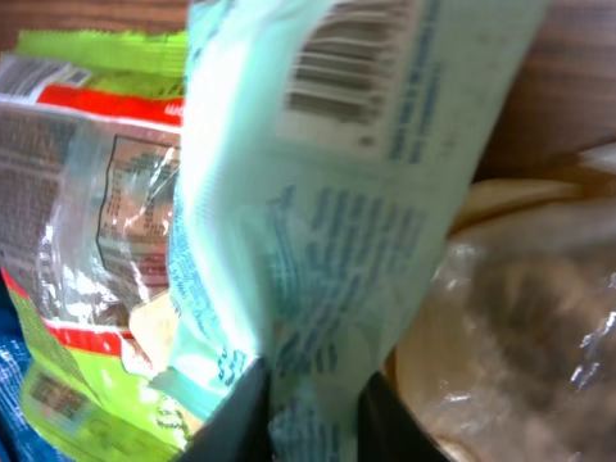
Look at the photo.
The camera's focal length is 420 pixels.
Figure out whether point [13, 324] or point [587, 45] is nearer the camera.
point [587, 45]
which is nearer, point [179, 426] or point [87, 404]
point [179, 426]
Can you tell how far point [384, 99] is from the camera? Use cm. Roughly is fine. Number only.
8
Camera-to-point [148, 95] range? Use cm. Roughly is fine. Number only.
12
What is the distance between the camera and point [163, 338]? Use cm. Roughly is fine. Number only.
12
